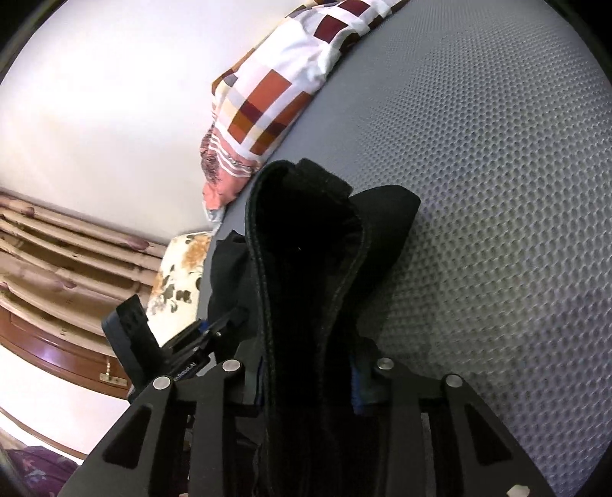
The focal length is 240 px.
Query: distance from camera to the floral cushion near (180,275)?
Result: ~93.6 cm.
Query: So how much further back is the point at (261,124) than the point at (381,330), then?
Result: ~25.3 cm.
Query: I'd like to know how much farther the point at (302,117) is than the point at (152,424) from where the camera is.
Result: ~33.3 cm.
Query: Which of these is closer to the viewer: the point at (484,218) or the point at (297,99)?
Result: The point at (484,218).
Query: I'm checking: the point at (388,299) further than 8 cm from the camera? (Y/N)
Result: Y.
